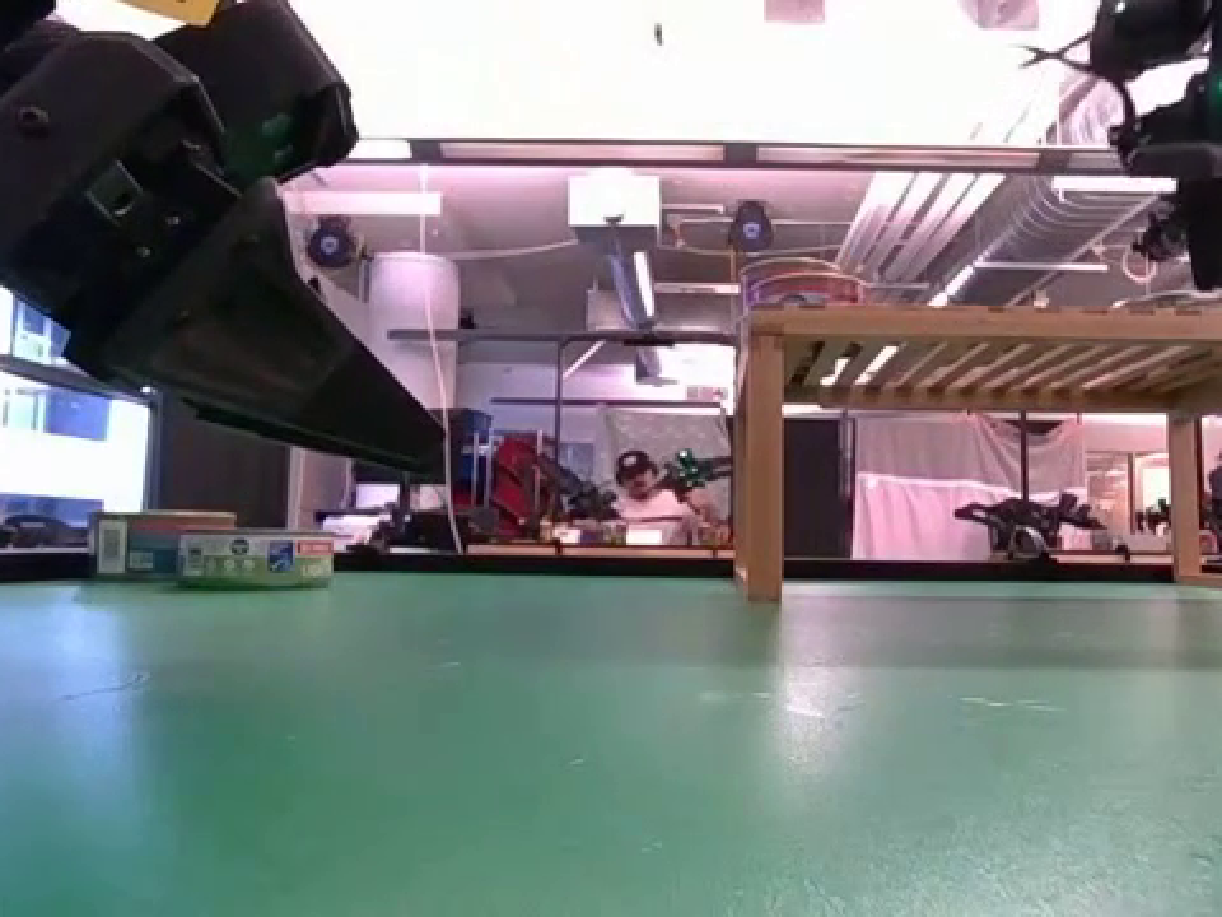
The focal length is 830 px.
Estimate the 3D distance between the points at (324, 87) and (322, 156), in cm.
4.3
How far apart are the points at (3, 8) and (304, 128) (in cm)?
10.6
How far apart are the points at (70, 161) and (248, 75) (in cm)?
9.2
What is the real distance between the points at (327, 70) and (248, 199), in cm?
6.3
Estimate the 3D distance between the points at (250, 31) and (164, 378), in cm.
10.4
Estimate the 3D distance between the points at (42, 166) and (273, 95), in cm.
9.2
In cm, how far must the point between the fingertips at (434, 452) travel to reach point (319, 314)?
5.5
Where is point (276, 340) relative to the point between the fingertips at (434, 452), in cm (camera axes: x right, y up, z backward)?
-3.0, 2.9, 3.8
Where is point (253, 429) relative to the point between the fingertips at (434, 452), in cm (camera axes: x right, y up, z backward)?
-6.0, 0.7, -0.6
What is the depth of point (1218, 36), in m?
0.546
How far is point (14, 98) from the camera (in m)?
0.154
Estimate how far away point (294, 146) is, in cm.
26.3
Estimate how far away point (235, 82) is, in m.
0.230
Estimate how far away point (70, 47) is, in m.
0.157
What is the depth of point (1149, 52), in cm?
58.6
